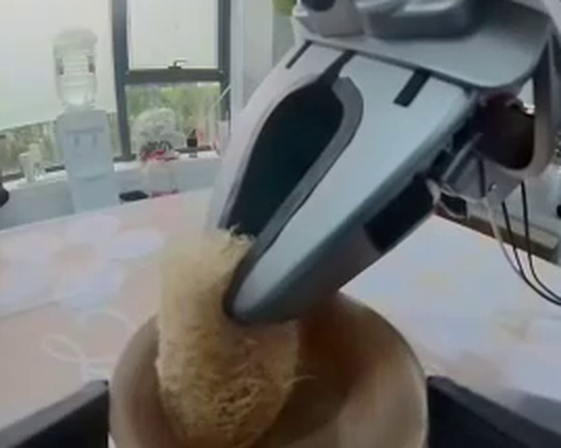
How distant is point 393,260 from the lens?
290mm

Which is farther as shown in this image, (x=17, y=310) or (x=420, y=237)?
(x=420, y=237)

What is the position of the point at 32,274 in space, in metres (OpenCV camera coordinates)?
(-0.217, 0.044, 0.229)

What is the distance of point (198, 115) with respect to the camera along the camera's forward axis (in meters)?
2.615

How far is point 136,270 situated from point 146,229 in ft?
0.268

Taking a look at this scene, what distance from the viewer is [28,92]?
72.18 inches

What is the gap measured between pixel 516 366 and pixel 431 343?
0.060 metres

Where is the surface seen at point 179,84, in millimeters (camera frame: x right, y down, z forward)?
(-836, -1178, 2426)

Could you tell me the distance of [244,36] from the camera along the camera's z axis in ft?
7.717

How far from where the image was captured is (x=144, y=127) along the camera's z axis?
2.272m

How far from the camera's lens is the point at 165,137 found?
2342 millimetres

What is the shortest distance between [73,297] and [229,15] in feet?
9.510

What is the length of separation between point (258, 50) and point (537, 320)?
251.0cm

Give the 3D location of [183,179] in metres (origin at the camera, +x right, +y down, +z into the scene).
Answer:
(-0.742, -0.347, 2.334)

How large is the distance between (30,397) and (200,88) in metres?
2.784

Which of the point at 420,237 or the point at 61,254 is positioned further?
the point at 420,237

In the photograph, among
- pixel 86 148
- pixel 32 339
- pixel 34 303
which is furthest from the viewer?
pixel 86 148

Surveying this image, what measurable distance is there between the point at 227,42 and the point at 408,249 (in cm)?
279.1

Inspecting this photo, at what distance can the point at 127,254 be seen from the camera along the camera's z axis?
273 millimetres

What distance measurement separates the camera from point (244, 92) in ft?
8.264

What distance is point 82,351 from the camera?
0.164 metres

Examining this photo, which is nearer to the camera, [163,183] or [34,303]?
[34,303]

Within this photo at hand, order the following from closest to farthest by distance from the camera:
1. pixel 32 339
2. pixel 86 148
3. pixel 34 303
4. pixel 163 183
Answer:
pixel 32 339 < pixel 34 303 < pixel 86 148 < pixel 163 183
